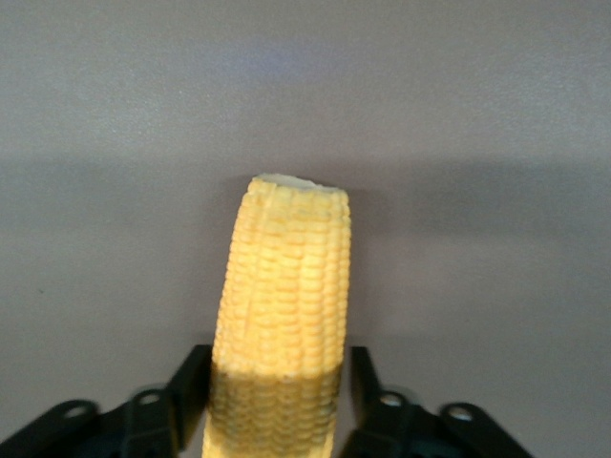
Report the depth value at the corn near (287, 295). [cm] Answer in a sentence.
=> Looking through the camera, the corn near (287, 295) is about 11.6 centimeters away.
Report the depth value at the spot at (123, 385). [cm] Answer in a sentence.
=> Looking through the camera, the spot at (123, 385) is about 17.6 centimeters away.
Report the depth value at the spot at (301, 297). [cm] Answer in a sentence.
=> Looking through the camera, the spot at (301, 297) is about 11.7 centimeters away.
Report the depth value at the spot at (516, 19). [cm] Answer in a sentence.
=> Looking through the camera, the spot at (516, 19) is about 13.3 centimeters away.
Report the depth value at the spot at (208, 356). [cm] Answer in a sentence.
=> Looking through the camera, the spot at (208, 356) is about 14.9 centimeters away.
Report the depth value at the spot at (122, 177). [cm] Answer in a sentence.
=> Looking through the camera, the spot at (122, 177) is about 15.3 centimeters away.
